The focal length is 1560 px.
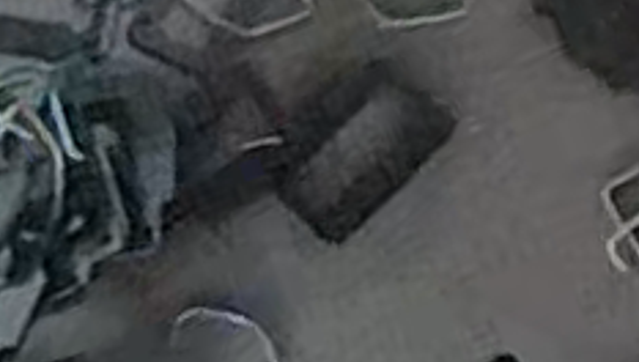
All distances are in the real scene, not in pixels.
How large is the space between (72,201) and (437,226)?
10.4cm

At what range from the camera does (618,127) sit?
448 mm

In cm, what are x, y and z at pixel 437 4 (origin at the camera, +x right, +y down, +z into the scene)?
(3.5, -5.3, 46.1)

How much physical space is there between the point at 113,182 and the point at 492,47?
0.382 ft

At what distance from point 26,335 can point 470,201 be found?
132mm

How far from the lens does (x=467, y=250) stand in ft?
1.468

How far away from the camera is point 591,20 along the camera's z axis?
1.493ft

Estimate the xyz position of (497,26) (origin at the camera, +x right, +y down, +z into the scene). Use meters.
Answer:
(0.053, -0.046, 0.458)

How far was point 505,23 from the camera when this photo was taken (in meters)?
0.458

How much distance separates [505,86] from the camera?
45.4cm

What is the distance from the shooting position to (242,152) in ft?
1.480

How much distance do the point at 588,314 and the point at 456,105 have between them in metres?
0.071

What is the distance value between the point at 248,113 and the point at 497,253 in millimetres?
83

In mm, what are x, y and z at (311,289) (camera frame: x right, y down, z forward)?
(-2, 31, 452)

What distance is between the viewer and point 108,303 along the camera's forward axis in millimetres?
453

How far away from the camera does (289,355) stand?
452mm

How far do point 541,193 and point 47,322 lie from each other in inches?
5.75

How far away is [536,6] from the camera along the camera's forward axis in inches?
18.00
